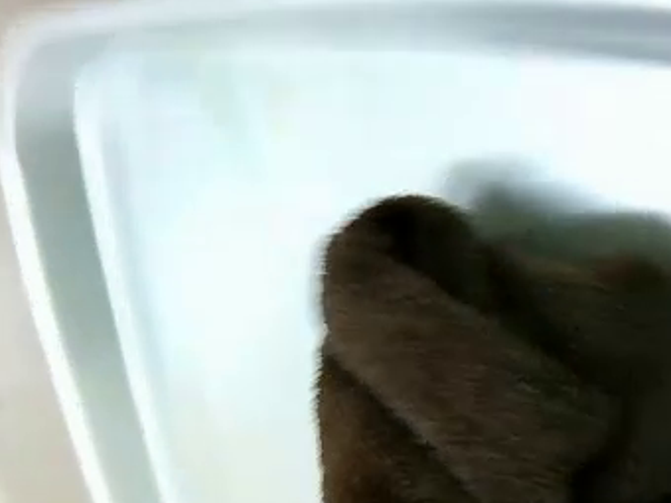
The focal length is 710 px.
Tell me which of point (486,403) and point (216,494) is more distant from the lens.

point (216,494)

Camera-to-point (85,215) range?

approximately 0.251 meters

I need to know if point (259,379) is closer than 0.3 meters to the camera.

yes

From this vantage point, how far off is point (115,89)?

approximately 0.209 meters

